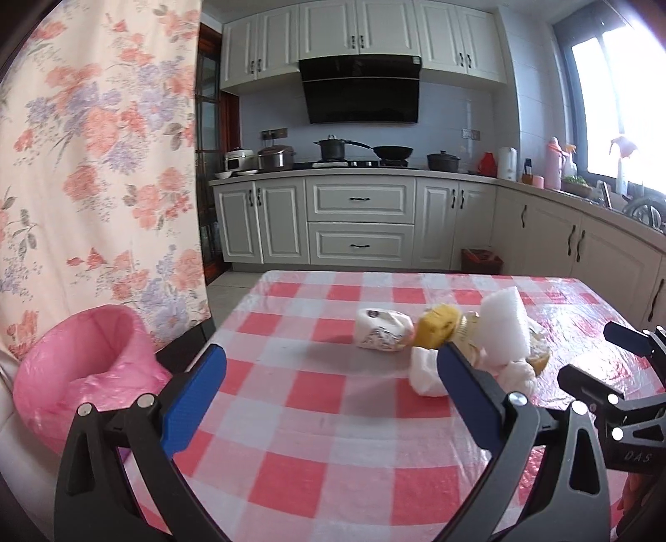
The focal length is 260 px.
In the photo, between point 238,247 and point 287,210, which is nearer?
point 287,210

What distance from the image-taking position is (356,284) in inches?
18.98

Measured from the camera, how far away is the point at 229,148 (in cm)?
209.3

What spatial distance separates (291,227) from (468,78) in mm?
1859

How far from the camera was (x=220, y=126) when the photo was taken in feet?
6.375

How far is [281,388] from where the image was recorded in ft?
0.854

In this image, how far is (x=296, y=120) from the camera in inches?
76.69

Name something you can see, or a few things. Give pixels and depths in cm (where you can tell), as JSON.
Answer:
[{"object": "red-checked table", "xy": [316, 467], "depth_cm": 17.3}, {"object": "pink-lined bin", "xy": [96, 367]}, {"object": "white foam block", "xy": [502, 327], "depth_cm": 21.8}, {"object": "floral curtain", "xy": [104, 167]}, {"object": "small red bin", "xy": [481, 261], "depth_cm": 139.1}, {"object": "printed white wrapper", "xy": [381, 336], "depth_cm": 28.0}]

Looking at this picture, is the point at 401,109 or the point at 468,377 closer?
the point at 468,377

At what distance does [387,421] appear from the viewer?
21.4 centimetres

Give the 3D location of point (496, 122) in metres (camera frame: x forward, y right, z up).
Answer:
(1.604, 1.433, 1.318)

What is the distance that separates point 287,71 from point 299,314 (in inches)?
77.89

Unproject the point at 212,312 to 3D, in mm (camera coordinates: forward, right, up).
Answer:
(1549, -784, -247)

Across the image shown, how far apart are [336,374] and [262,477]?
147mm

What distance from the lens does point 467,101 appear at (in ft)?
5.356

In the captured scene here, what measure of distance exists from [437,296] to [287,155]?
177.8 centimetres

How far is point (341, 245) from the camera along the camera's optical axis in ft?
5.910
